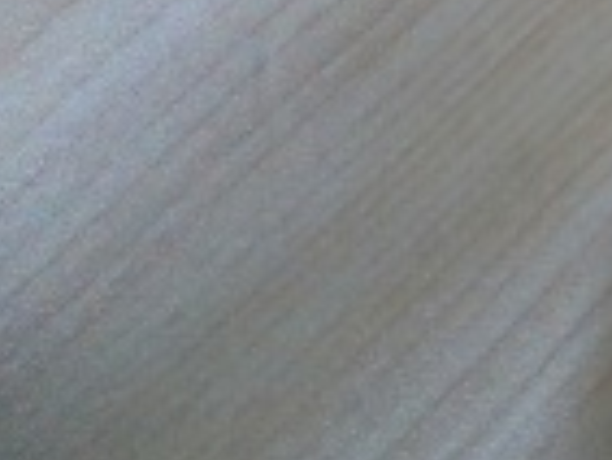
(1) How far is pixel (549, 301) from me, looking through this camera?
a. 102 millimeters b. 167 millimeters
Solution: a. 102 millimeters
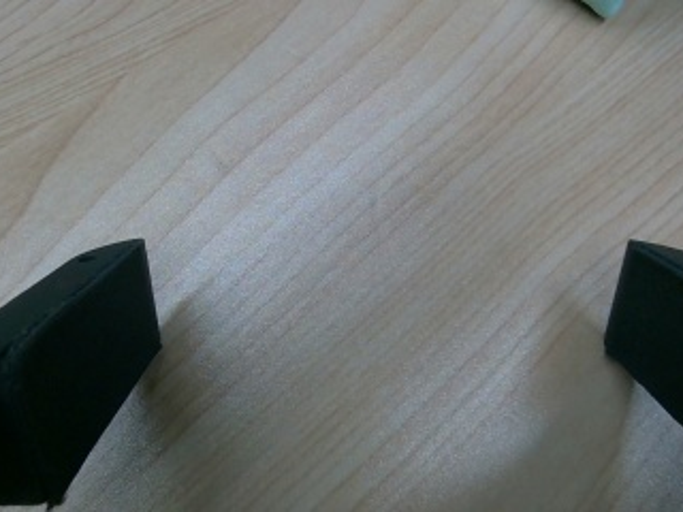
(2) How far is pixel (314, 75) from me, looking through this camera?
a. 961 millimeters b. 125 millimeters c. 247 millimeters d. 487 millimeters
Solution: b. 125 millimeters
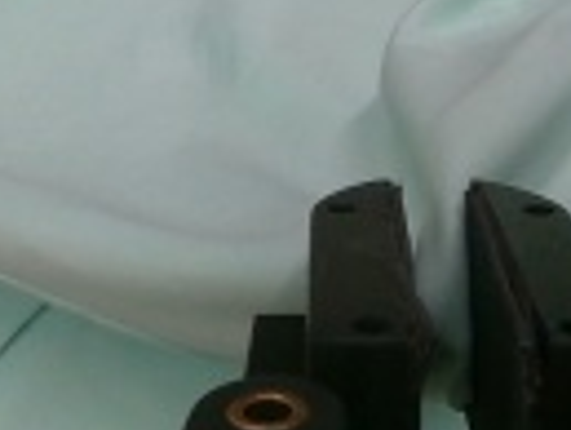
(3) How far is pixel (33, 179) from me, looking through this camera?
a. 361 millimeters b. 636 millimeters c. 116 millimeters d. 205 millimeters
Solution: d. 205 millimeters
